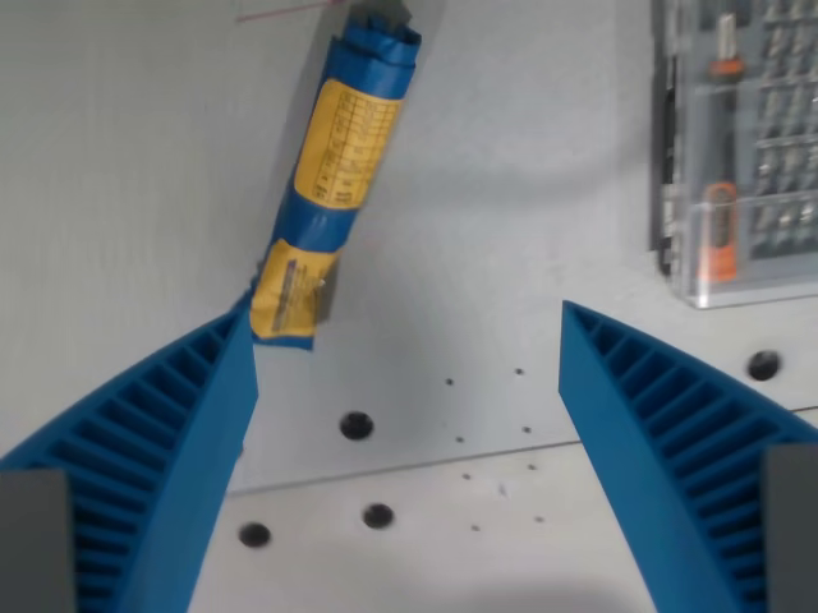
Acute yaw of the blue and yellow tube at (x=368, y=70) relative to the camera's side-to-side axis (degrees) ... 69°
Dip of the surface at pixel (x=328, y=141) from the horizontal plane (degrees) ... 25°
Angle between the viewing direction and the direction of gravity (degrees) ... 26°
